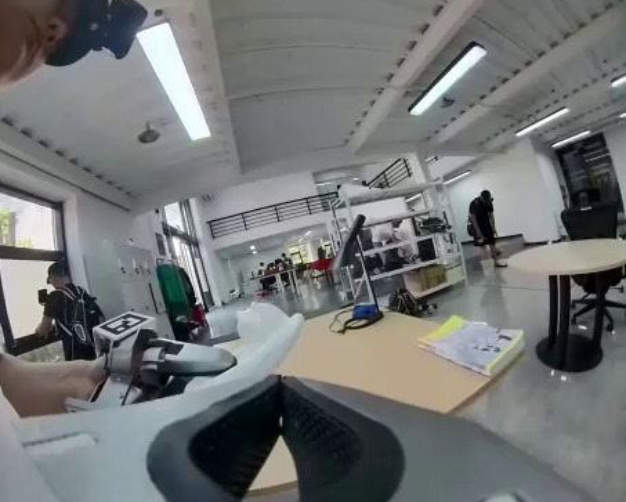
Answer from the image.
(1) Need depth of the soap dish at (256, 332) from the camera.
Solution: ~0.18 m.
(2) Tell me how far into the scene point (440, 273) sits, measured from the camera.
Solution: ~2.83 m.
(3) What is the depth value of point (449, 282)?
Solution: ~2.78 m.
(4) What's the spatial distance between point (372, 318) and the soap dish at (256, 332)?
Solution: ~0.79 m.
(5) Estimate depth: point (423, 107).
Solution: ~1.94 m.
